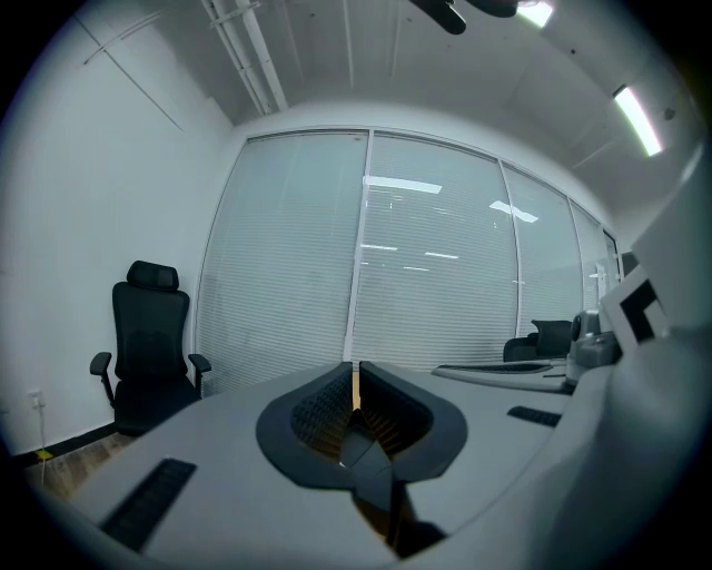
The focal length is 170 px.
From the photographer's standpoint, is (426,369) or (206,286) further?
(206,286)

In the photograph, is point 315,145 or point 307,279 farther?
point 315,145

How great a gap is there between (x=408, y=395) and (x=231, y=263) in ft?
3.921

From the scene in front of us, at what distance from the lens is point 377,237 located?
90.9 centimetres

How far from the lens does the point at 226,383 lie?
84.9 centimetres

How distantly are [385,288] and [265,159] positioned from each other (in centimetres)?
128.1

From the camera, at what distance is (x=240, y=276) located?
3.013ft

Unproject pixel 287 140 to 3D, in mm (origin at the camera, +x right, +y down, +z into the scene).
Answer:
(-520, -1108, 1024)

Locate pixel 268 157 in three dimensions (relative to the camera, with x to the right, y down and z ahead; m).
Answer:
(-0.647, -0.949, 1.012)

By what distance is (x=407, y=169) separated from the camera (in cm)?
95.5

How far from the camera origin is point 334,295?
0.886 m

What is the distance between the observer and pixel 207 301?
2.989 ft

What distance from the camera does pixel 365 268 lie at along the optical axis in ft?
2.929

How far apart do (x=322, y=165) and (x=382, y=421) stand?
1.273 m

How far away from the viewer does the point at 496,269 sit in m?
0.867

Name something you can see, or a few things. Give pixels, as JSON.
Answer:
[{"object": "chair", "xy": [150, 345]}]

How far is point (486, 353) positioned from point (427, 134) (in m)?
1.582
